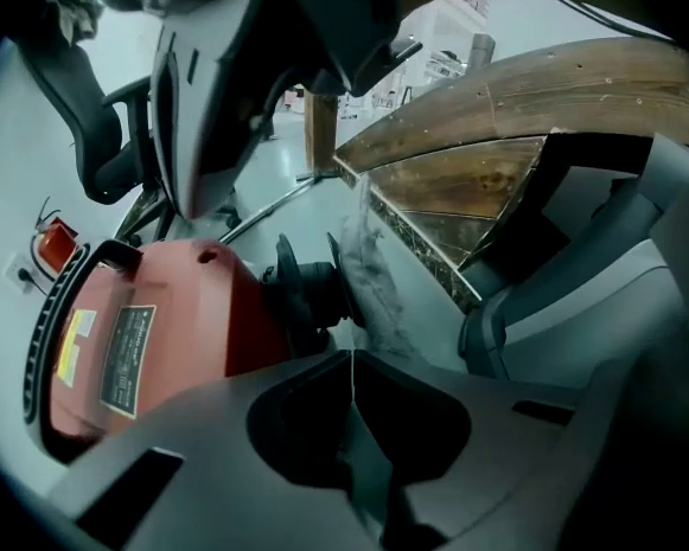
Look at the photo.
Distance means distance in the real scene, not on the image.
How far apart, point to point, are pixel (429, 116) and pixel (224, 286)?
Around 675 mm
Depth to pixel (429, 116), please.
Around 403 mm
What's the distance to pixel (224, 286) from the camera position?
Around 78 mm
